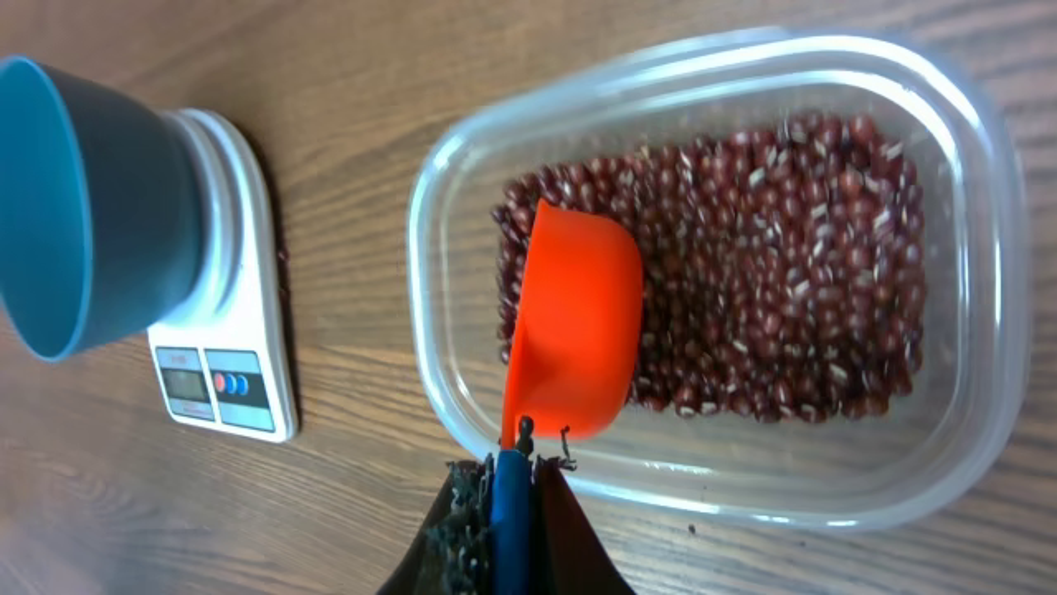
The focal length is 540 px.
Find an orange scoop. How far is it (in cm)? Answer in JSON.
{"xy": [573, 352], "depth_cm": 12.2}
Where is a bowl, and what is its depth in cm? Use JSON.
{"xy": [838, 476], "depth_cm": 18.6}
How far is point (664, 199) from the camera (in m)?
0.175
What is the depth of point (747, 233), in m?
0.165
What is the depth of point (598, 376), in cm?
12.4
